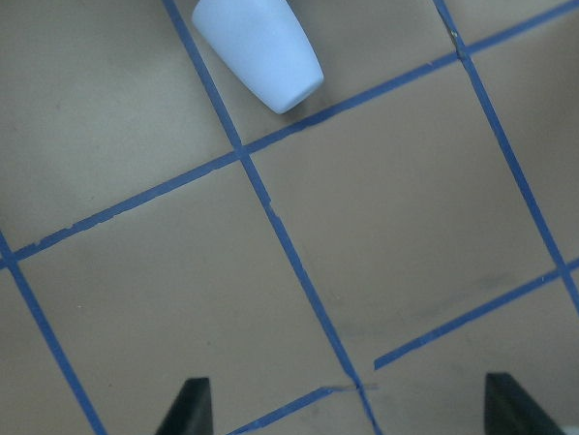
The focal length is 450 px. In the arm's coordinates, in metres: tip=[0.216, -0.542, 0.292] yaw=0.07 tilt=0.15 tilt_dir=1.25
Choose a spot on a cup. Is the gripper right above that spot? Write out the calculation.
Cup: at (250, 26)
Where the gripper would land: (310, 293)
Gap right in the image ≈ -0.050 m
Gap up in the image ≈ 0.237 m
Image right, in the arm's axes = (cos(yaw), sin(yaw)) = (cos(0.07), sin(0.07)) = (0.998, 0.070)
Image up, in the arm's axes = (-sin(yaw), cos(yaw)) = (-0.070, 0.998)
Move = gap right × image right + gap up × image up = -0.050 × (0.998, 0.070) + 0.237 × (-0.070, 0.998) = (-0.066, 0.233) m
Target = tip + move = (0.216, -0.542) + (-0.066, 0.233) = (0.150, -0.309) m
Length of the move = √((-0.066)² + 0.233²) = 0.242 m
Lined up (within 0.02 m)? 0.242 ≥ 0.02, so no
